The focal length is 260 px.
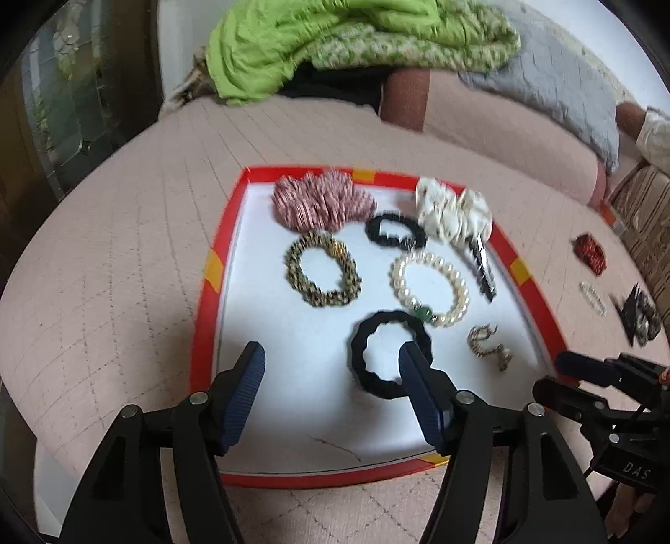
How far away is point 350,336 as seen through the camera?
0.160 metres

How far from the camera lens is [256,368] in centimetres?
10.1

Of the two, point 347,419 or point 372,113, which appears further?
point 372,113

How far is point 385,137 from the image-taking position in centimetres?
42.5

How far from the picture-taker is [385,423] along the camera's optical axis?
0.422ft

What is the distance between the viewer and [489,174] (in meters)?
0.406

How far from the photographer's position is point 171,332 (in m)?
0.149

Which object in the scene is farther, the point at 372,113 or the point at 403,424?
the point at 372,113

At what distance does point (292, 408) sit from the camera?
5.10 inches

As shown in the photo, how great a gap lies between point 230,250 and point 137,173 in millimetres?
272

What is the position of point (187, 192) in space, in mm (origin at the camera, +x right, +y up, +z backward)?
(-167, 101, -250)

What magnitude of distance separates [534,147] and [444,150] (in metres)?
0.321

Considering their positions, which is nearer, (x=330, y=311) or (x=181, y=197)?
(x=330, y=311)

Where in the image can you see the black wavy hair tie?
(392,354)

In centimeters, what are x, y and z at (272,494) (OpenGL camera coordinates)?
(-3.2, -11.5, -10.0)

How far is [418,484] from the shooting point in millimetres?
108

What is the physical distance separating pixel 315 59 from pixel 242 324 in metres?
0.631

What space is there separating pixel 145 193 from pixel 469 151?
24.53 inches
